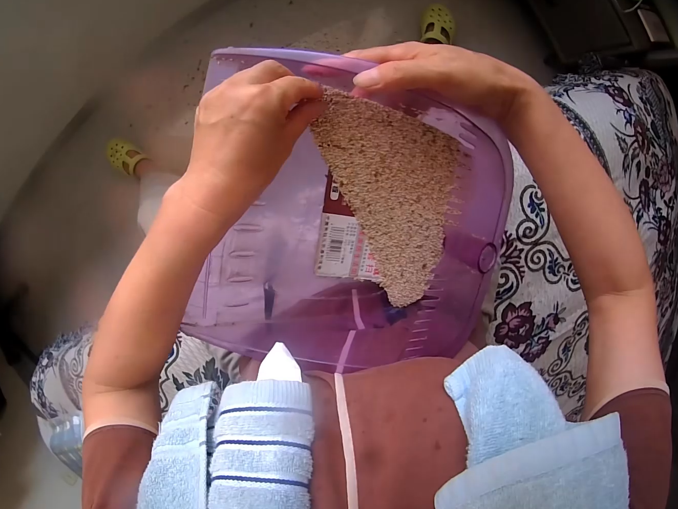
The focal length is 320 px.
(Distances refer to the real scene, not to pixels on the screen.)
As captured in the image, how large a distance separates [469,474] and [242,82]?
25.3 centimetres

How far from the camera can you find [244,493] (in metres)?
0.119

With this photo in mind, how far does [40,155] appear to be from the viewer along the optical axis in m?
0.729

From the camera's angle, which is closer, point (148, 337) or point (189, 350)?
point (148, 337)

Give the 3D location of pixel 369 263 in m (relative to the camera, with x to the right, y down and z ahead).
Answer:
(0.030, 0.008, 0.309)

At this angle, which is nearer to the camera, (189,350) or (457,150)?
(457,150)

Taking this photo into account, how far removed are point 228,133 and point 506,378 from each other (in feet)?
0.695

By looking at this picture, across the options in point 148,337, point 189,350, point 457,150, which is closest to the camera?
point 148,337

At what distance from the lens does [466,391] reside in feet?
0.550

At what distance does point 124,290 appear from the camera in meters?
0.193

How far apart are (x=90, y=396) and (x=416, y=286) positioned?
32.7 centimetres

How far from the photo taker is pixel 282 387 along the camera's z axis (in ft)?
0.582

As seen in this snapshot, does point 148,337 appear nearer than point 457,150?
Yes

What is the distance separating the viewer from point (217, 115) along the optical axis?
168 millimetres

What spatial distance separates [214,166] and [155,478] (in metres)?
0.206

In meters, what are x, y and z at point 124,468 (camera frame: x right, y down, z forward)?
(-0.146, 0.153, 0.146)

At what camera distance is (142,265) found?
0.629 ft

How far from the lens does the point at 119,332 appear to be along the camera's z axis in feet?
0.621

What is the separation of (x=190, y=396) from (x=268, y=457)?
0.101 meters

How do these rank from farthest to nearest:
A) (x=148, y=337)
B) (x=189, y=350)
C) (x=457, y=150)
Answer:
(x=189, y=350)
(x=457, y=150)
(x=148, y=337)

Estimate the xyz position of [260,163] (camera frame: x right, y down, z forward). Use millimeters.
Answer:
(-46, -56, 184)

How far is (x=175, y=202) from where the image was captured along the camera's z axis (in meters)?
0.187

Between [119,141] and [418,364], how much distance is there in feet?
3.023
